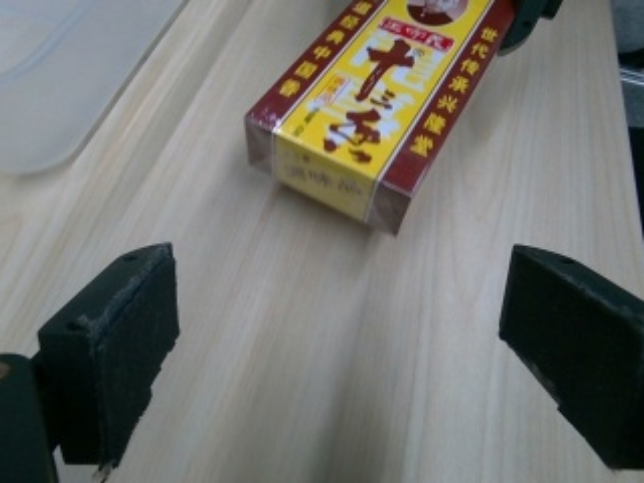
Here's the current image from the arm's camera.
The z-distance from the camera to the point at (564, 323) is 8.0 cm.
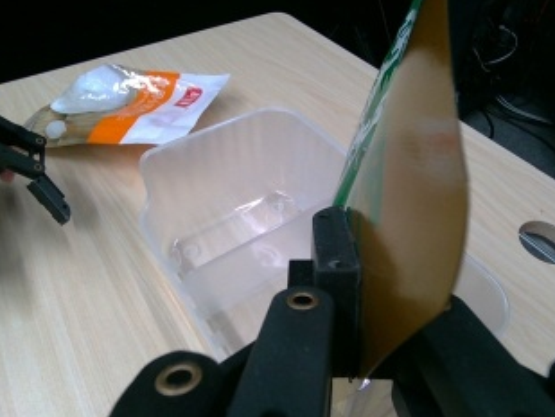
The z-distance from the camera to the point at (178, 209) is 32.6 cm.
